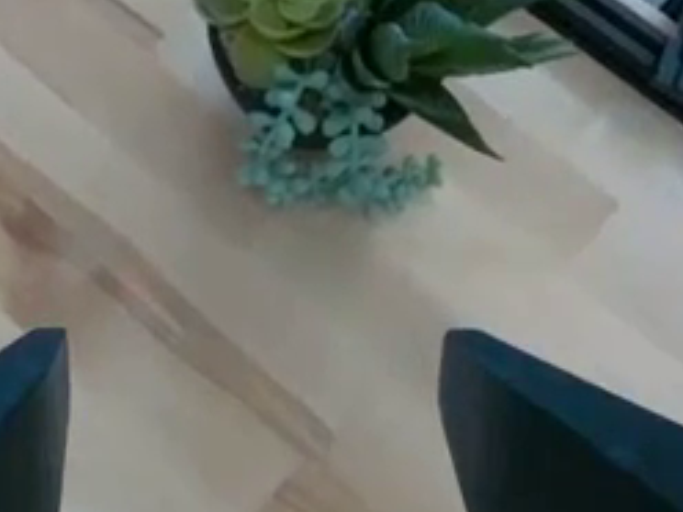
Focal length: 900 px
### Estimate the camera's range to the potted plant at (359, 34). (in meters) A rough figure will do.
0.34 m

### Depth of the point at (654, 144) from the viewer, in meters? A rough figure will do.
0.44 m

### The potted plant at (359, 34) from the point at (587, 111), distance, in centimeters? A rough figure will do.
15 cm

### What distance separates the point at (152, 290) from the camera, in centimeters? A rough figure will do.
38 cm

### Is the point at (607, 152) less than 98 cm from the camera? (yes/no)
Yes

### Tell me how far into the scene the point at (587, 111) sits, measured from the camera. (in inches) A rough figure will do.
17 in

